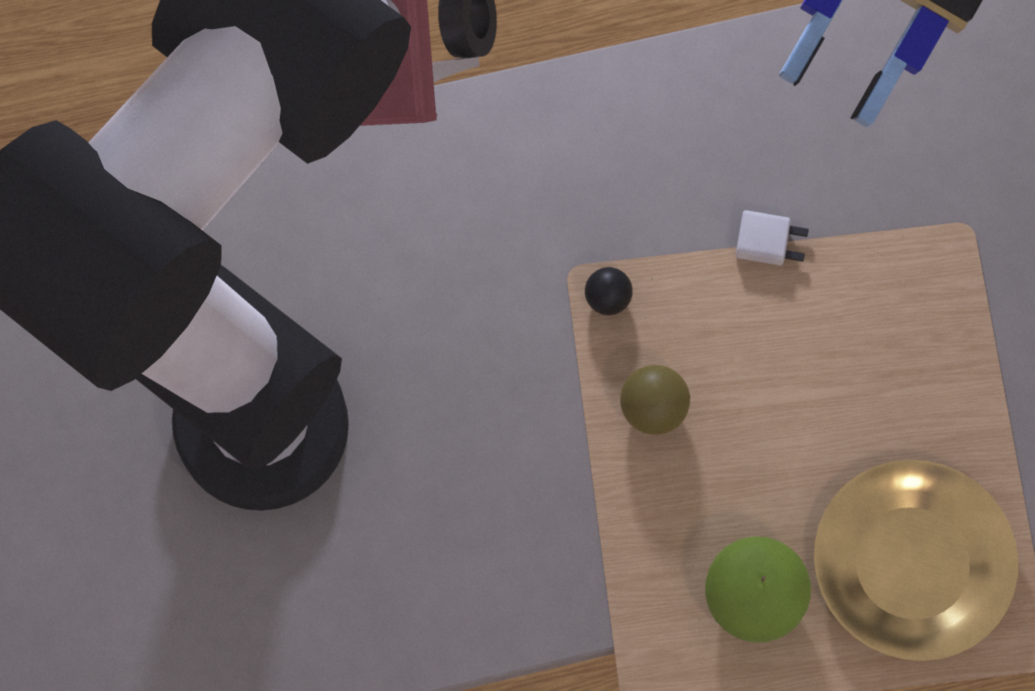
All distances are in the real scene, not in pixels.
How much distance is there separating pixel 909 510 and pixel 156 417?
61.8 cm

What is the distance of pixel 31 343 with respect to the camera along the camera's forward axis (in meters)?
1.874

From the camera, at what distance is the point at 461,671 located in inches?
70.62

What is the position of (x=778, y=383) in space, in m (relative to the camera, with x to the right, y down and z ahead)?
(0.215, 0.032, 1.858)

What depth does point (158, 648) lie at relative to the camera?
5.906 ft

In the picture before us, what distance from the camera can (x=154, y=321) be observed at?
1.283 meters

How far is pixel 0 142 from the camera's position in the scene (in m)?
2.905

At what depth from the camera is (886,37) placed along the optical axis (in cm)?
194.9

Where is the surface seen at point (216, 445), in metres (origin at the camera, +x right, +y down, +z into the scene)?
(-0.242, 0.080, 1.812)

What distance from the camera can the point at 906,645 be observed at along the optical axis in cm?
177.9

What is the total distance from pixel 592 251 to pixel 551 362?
104 mm

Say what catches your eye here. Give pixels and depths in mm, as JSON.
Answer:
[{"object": "plate", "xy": [916, 560], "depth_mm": 1811}, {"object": "charger", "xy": [766, 238], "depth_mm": 1874}]

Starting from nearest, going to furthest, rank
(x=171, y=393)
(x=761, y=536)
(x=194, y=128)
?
(x=194, y=128) → (x=171, y=393) → (x=761, y=536)

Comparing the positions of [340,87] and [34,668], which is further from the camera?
[34,668]

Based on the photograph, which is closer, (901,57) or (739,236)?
(901,57)

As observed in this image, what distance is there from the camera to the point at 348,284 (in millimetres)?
1887

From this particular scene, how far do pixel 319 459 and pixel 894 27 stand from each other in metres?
0.624

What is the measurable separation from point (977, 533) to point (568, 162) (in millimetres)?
459
